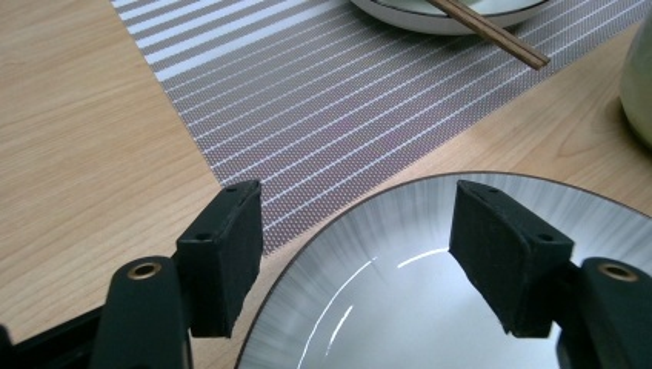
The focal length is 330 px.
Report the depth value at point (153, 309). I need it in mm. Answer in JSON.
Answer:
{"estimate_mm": 55}
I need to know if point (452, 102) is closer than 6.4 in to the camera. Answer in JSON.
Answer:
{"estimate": false}
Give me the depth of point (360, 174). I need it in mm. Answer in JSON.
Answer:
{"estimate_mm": 225}
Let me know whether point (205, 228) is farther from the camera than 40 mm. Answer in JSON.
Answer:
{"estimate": true}
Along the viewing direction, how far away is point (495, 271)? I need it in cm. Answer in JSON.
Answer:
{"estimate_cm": 8.3}
